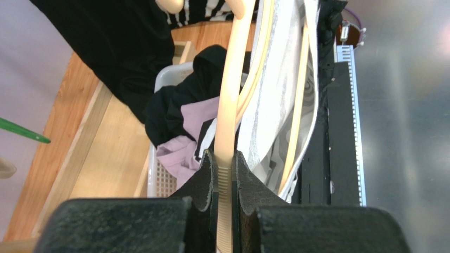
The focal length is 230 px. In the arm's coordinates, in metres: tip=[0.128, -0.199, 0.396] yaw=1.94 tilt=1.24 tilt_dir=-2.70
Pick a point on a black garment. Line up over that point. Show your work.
Black garment: pixel (174, 110)
Going straight down, the gripper lands at: (227, 157)
Error right in the image: about -0.159 m
Error up in the image: about 0.155 m
Image right, in the arm's axes = (cos(yaw), sin(yaw)) = (cos(1.94), sin(1.94)) = (-0.361, 0.933)
Image up, in the arm's axes = (-sin(yaw), cos(yaw)) = (-0.933, -0.361)
Move = error right * image right + error up * image up = -0.159 * (-0.361, 0.933) + 0.155 * (-0.933, -0.361) = (-0.087, -0.204) m
Goal = tip + move = (0.128, -0.199) + (-0.087, -0.204) = (0.041, -0.403) m
Distance to move = sqrt((-0.087)^2 + (-0.204)^2) = 0.222 m
Lined up already (within 0.02 m)? 0.222 >= 0.02, so no
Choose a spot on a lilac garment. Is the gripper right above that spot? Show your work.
Lilac garment: pixel (182, 150)
Going straight down, the gripper lands at: (227, 157)
Error right in the image: about -0.151 m
Error up in the image: about 0.084 m
Image right, in the arm's axes = (cos(yaw), sin(yaw)) = (cos(1.94), sin(1.94)) = (-0.361, 0.933)
Image up, in the arm's axes = (-sin(yaw), cos(yaw)) = (-0.933, -0.361)
Move = error right * image right + error up * image up = -0.151 * (-0.361, 0.933) + 0.084 * (-0.933, -0.361) = (-0.024, -0.171) m
Goal = tip + move = (0.128, -0.199) + (-0.024, -0.171) = (0.104, -0.370) m
Distance to move = sqrt((-0.024)^2 + (-0.171)^2) = 0.173 m
Lined up (within 0.02 m)? 0.173 >= 0.02, so no
